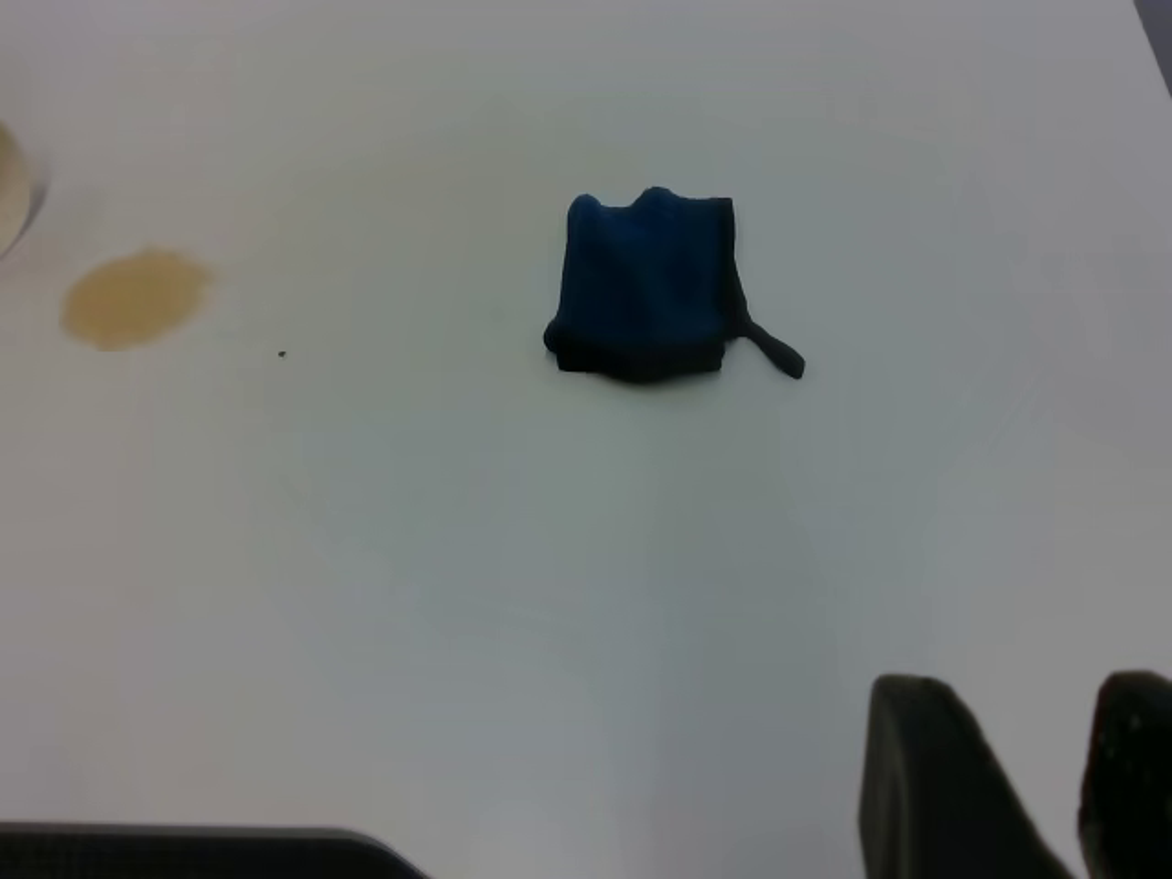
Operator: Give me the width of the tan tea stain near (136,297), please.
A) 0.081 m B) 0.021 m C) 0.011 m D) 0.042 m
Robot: A
